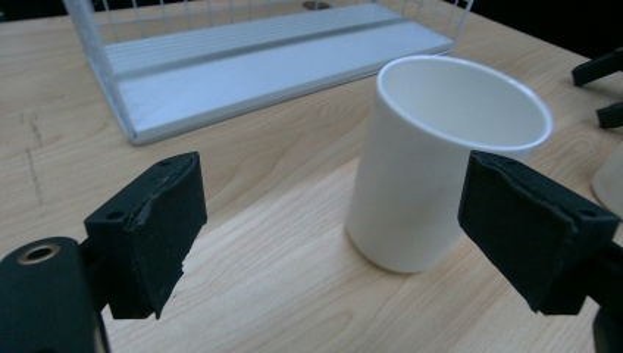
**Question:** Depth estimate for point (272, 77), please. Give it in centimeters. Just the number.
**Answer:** 30.2

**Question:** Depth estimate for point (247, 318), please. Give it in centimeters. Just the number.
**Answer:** 16.3

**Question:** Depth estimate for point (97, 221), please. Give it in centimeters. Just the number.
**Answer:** 6.5

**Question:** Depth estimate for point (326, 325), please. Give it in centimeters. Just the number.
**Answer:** 16.5

